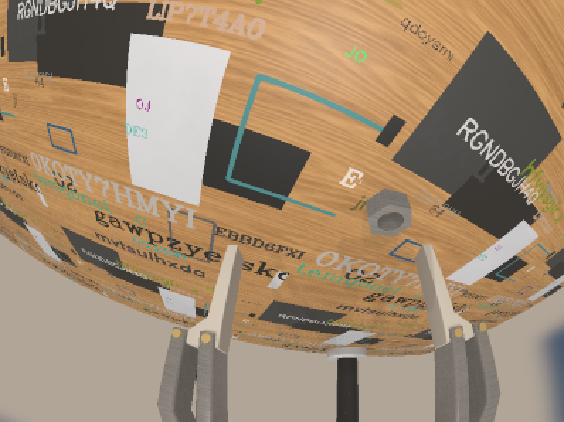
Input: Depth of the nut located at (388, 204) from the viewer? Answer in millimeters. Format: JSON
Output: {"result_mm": 119}
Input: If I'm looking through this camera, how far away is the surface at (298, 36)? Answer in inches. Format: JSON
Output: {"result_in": 3.1}
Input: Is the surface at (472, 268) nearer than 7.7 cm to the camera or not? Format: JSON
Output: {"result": false}
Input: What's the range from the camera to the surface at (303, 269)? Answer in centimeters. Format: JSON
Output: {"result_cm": 20.2}
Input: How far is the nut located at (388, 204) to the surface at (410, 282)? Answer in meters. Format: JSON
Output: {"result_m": 0.133}
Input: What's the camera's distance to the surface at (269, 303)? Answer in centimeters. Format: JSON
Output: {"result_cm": 26.8}
